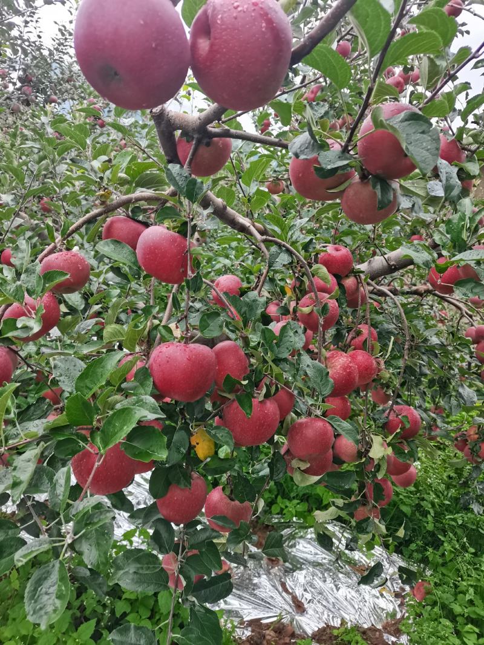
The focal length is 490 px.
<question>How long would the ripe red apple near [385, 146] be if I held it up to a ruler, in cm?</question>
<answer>8.4</answer>
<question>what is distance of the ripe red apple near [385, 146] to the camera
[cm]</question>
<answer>53.5</answer>
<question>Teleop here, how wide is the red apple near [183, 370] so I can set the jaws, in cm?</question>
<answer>8.2</answer>
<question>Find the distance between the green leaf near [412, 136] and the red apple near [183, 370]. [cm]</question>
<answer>35.2</answer>
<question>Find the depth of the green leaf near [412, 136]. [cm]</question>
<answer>48.1</answer>
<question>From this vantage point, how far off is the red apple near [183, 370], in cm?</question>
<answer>58.8</answer>
